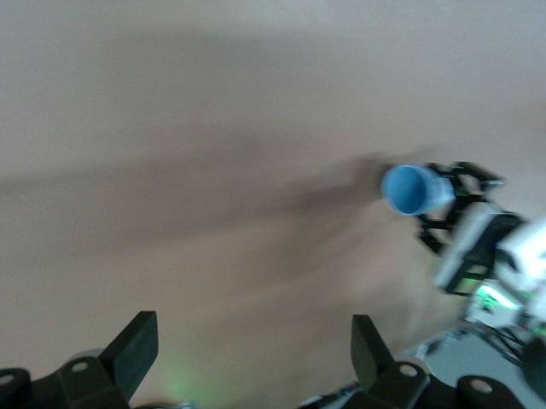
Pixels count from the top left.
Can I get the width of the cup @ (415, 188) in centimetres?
10
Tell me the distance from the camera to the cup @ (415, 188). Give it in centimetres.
52
